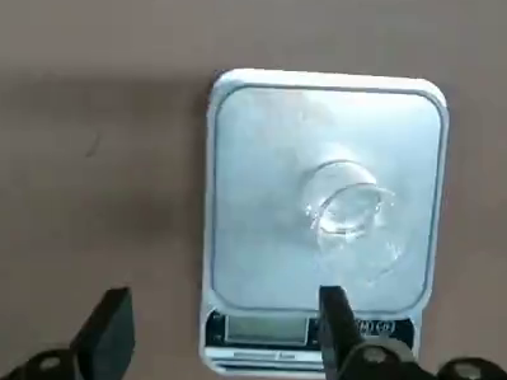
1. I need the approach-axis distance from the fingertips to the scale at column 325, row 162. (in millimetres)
141 mm.
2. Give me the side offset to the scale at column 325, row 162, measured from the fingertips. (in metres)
Probably 0.050 m right.
